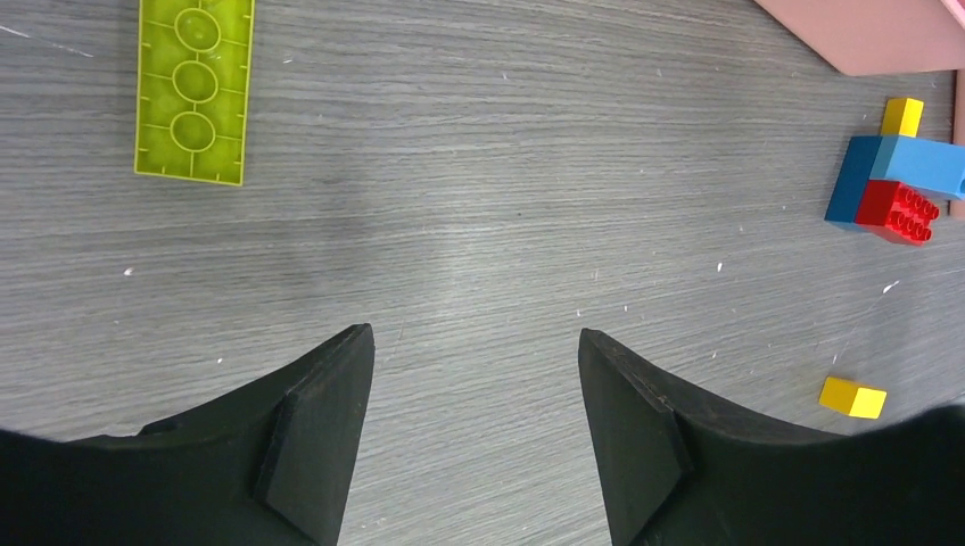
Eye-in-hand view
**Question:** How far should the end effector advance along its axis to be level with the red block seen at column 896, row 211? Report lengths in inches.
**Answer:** 6.4

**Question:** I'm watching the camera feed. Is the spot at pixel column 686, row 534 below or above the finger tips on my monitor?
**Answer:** below

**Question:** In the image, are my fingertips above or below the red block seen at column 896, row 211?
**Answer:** below

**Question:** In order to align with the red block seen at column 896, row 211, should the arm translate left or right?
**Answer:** right

